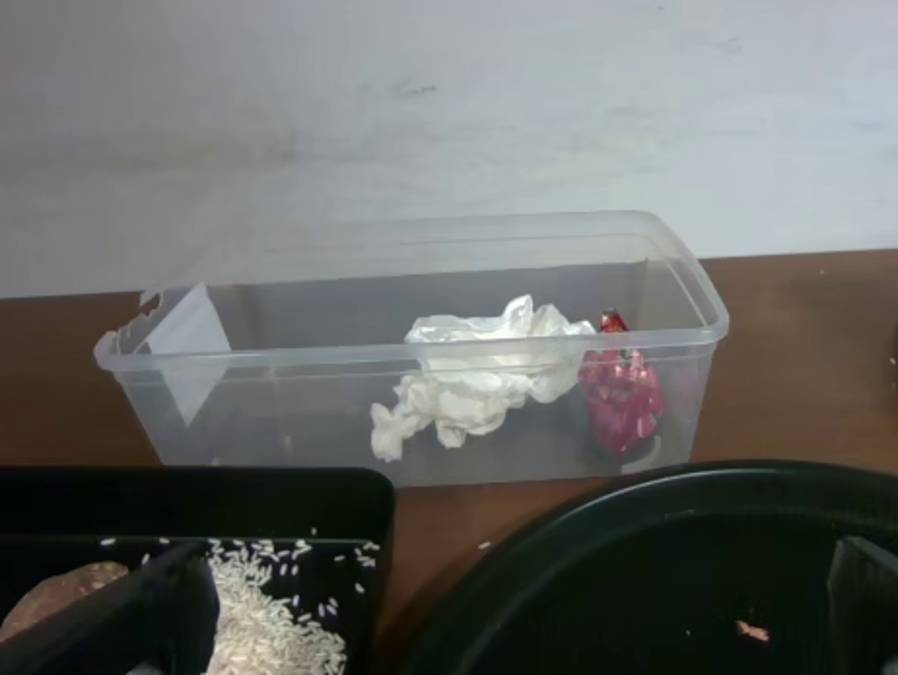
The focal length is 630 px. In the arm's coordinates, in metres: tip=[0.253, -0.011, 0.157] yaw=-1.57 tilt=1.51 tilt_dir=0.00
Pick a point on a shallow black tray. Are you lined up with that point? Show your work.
Shallow black tray: at (8, 524)
Going straight down, the gripper lands: below the picture
Error right in the picture ≈ -0.273 m
Error up in the picture ≈ 0.171 m
Picture right, in the arm's axes = (cos(yaw), sin(yaw)) = (cos(-1.57), sin(-1.57)) = (0.001, -1.000)
Picture up, in the arm's axes = (-sin(yaw), cos(yaw)) = (1.000, 0.001)
Move = error right · picture right + error up · picture up = -0.273 · (0.001, -1.000) + 0.171 · (1.000, 0.001) = (0.171, 0.273) m
New position = tip + move = (0.253, -0.011) + (0.171, 0.273) = (0.424, 0.262) m
Distance to move = √(0.171² + 0.273²) = 0.322 m
Lined up (within 0.02 m)? 0.322 ≥ 0.02, so no
